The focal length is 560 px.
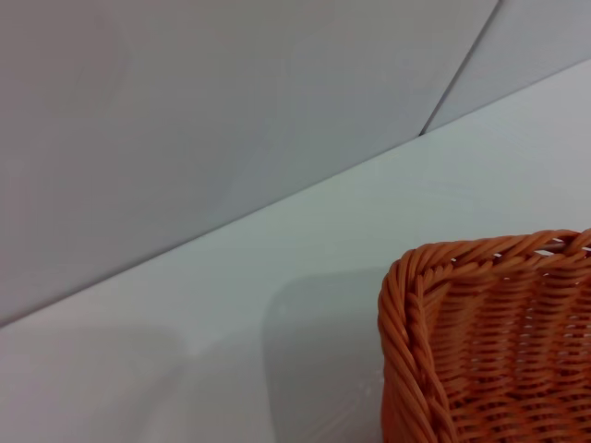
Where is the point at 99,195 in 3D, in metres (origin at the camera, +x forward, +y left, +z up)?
(0.230, 0.077, 0.012)

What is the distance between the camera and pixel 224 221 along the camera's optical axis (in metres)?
0.313

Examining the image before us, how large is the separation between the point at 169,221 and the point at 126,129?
0.078m

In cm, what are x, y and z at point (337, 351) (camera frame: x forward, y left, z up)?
(28.9, -2.5, -6.5)

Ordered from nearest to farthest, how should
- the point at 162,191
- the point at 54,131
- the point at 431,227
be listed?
the point at 54,131
the point at 162,191
the point at 431,227

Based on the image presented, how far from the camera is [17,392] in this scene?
0.250 meters

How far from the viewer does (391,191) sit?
1.164ft

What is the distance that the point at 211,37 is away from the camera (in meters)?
0.196

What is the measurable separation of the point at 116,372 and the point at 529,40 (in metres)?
0.313

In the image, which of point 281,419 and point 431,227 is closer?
point 281,419

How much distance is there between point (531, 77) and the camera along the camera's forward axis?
1.383 feet

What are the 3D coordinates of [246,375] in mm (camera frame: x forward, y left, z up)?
(273, 21, -73)

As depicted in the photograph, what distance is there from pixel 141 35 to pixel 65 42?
0.079ft

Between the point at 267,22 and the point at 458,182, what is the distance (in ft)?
0.683

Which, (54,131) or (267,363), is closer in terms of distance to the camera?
(54,131)

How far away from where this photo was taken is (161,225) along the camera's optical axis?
276mm

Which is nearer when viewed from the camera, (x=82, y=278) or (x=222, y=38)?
(x=222, y=38)

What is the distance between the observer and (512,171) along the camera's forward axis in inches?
15.21

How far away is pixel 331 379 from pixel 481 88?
0.223m

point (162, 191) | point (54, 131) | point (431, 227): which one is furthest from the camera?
point (431, 227)

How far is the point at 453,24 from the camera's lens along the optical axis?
0.943 ft

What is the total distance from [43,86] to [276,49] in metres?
0.089

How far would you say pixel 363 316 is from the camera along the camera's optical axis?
0.995 ft
